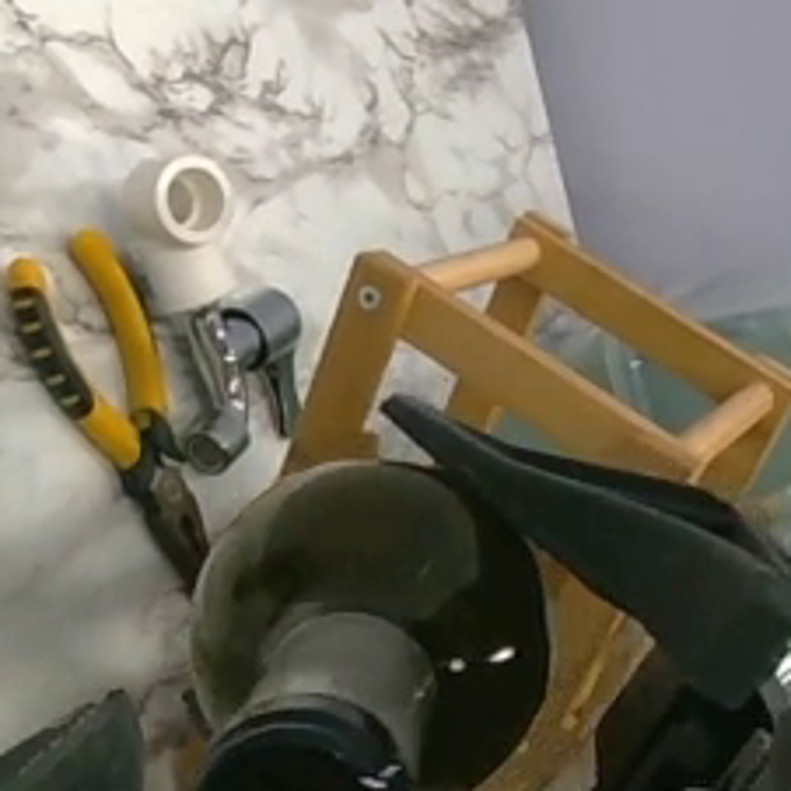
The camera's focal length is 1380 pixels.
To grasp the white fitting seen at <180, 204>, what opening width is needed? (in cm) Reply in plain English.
For the white fitting seen at <180, 204>, the width is 3.7 centimetres.
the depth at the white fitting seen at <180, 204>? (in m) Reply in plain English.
The camera sees the white fitting seen at <180, 204> at a depth of 0.541 metres.
